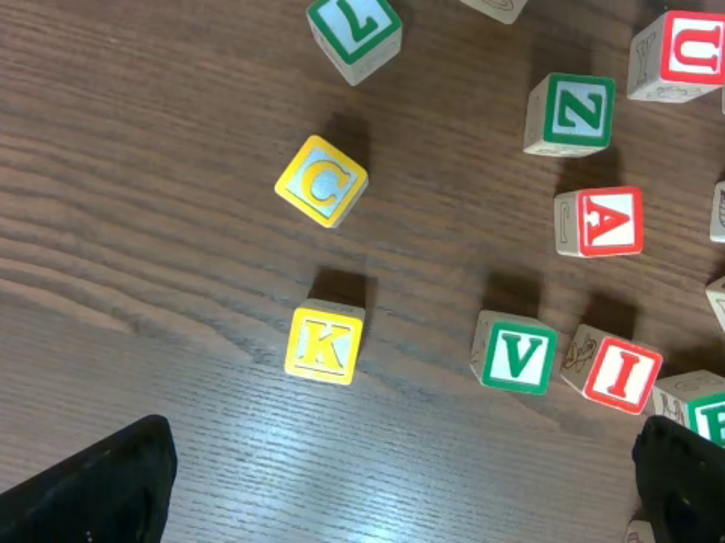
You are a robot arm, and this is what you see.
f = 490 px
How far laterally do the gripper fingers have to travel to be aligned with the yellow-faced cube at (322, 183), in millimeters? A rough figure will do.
left: 33

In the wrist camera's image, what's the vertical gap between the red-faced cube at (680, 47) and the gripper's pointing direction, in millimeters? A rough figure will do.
up: 67

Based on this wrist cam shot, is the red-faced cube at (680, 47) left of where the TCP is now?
no

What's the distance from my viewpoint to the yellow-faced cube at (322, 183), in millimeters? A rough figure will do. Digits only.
208

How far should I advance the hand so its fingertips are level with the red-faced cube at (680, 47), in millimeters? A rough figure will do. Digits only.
160

